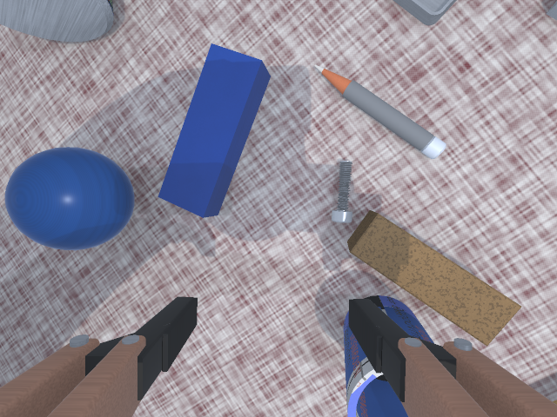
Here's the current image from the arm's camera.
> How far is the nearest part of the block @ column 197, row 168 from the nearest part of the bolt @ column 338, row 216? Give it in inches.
2.5 inches
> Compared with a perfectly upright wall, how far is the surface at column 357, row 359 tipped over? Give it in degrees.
0 degrees
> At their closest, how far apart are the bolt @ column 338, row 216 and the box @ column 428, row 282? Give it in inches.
0.2 inches
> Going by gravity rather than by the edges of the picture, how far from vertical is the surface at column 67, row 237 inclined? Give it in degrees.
38 degrees
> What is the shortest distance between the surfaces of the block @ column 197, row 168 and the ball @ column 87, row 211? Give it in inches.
0.8 inches
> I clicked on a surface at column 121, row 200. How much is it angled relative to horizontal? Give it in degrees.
89 degrees
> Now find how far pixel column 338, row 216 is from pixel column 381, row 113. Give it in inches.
2.6 inches
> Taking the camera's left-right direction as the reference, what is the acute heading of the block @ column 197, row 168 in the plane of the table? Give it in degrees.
67 degrees
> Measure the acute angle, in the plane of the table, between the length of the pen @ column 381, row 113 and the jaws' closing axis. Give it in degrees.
37 degrees
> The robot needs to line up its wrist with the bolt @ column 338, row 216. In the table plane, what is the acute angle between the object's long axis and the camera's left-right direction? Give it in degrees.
86 degrees
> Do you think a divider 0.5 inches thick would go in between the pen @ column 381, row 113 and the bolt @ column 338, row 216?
yes
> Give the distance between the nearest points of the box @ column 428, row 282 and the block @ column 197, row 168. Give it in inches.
3.5 inches
